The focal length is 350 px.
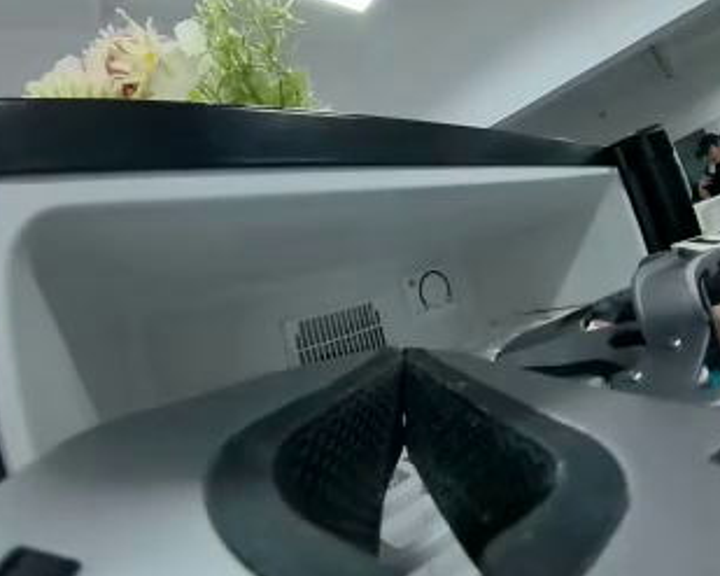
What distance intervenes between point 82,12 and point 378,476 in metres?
3.68

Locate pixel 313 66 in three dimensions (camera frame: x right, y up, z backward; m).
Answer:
(-0.561, 2.365, -3.298)

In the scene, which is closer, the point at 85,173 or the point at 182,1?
the point at 85,173

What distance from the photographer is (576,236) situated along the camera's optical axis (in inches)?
11.19

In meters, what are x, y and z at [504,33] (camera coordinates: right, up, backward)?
(1.211, 2.060, -2.244)

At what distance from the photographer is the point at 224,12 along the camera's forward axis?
0.09 metres

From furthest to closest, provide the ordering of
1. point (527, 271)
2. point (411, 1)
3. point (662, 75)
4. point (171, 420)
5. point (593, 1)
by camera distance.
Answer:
point (662, 75)
point (411, 1)
point (593, 1)
point (527, 271)
point (171, 420)

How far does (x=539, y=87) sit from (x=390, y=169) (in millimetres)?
2915

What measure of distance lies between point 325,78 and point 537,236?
4011 millimetres

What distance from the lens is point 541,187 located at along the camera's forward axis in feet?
0.63

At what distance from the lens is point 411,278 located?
37.3cm

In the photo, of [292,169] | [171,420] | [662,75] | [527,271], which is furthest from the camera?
[662,75]

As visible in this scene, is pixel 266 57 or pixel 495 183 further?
pixel 495 183

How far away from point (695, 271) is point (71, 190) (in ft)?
0.65

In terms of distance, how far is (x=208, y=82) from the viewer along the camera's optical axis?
101 millimetres

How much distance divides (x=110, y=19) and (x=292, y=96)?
140.13 inches

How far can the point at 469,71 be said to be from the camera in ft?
8.67

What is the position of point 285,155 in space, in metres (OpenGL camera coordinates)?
(-0.023, 0.038, -0.098)

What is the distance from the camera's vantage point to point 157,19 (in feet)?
7.37

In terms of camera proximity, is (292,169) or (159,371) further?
(159,371)

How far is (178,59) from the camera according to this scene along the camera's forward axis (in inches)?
3.81

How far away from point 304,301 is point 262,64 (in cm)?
22.3

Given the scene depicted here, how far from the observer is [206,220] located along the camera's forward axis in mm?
99
